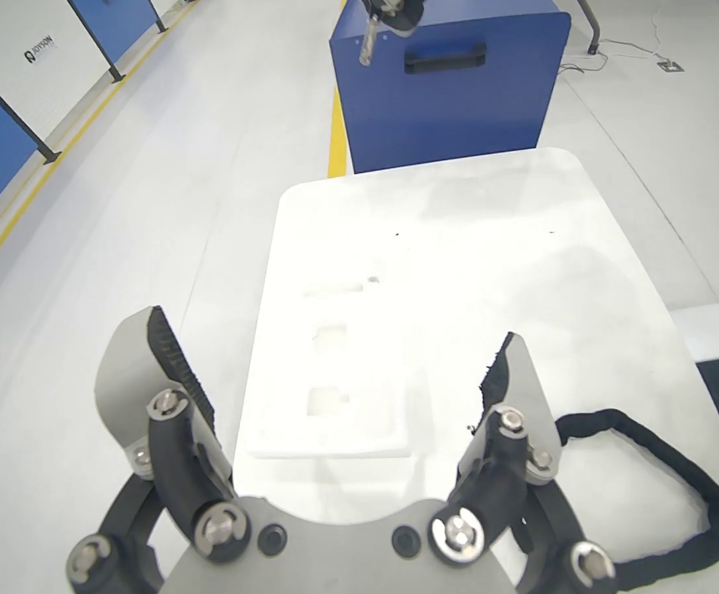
| distance between pixel (152,388) and pixel (34,263) (cm) | 254 |
| lens-to-blue cabinet at (445,92) distance (cm) | 63 |
| the tray camera range (cm) | 36 |
